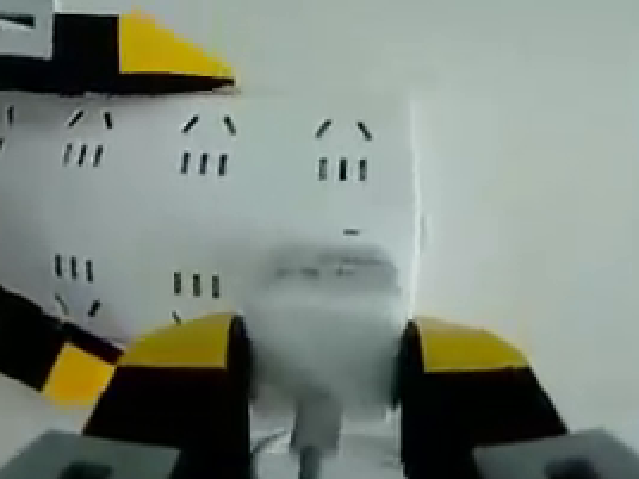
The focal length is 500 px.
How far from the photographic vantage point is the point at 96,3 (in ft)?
0.639

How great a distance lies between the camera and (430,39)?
194 millimetres

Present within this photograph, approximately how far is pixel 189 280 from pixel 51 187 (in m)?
0.063

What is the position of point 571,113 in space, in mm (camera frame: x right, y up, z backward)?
(109, 50, -194)

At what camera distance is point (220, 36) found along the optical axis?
7.67 inches

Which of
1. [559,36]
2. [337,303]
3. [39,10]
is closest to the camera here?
[337,303]

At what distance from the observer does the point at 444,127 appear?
19.5cm

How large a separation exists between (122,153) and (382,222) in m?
0.095

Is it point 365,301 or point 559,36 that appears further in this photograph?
point 559,36

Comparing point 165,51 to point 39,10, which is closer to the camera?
point 39,10

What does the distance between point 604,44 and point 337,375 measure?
0.191 meters

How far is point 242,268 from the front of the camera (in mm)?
171

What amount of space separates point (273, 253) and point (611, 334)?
0.497 feet

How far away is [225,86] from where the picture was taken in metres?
0.183

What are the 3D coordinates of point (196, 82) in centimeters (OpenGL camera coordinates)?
(-4.6, 5.7, -17.6)

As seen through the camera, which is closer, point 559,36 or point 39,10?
point 39,10

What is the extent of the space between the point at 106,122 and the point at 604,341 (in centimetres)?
22.5

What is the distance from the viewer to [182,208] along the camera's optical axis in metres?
0.171

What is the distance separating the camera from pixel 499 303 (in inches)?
7.71

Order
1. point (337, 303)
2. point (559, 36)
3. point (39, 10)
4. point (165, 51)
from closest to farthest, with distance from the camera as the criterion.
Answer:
point (337, 303)
point (39, 10)
point (165, 51)
point (559, 36)

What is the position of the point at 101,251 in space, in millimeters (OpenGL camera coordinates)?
(-78, -8, -171)

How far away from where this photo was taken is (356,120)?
177mm

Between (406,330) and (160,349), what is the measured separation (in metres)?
0.055
